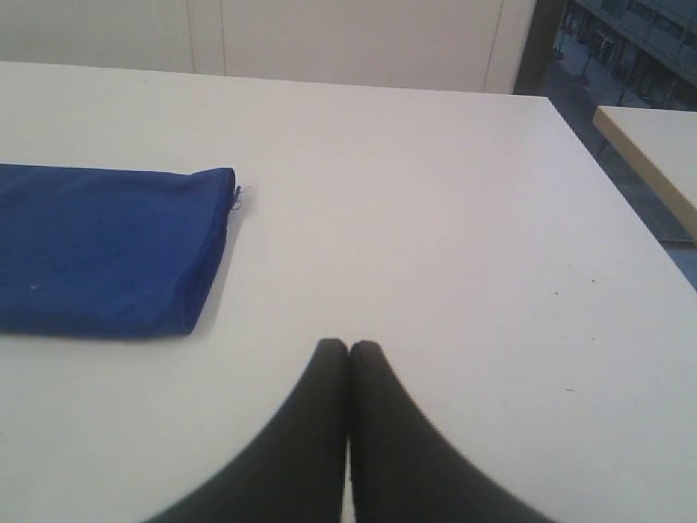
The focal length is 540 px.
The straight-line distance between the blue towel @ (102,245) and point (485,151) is 39.1 cm.
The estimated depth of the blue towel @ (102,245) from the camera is 38.6 cm.
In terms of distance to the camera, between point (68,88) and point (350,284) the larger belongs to point (68,88).
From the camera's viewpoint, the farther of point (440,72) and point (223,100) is point (440,72).
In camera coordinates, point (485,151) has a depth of 58.2 cm.
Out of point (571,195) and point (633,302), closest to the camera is point (633,302).
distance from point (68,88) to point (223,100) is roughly 18.3 cm
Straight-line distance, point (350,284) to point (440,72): 65.9 cm.
